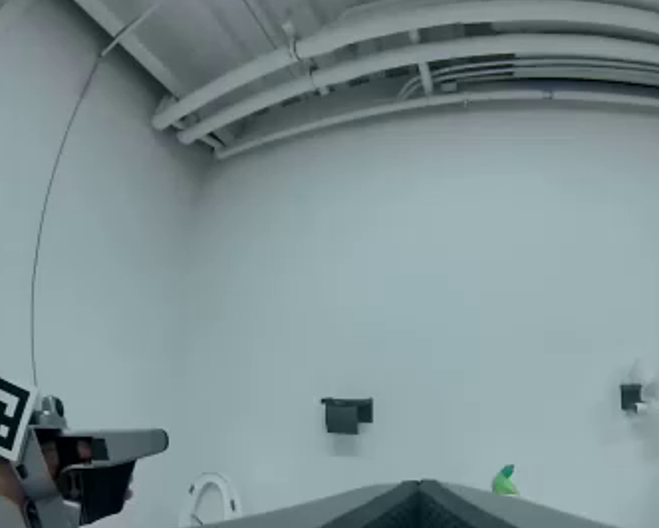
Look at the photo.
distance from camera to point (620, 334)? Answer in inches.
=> 28.8
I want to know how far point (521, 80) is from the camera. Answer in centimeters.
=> 126.9
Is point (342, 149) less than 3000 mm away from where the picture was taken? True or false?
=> true
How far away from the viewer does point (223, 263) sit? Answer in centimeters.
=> 172.5
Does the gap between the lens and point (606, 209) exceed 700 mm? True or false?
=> true
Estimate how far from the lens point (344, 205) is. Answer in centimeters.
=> 149.3
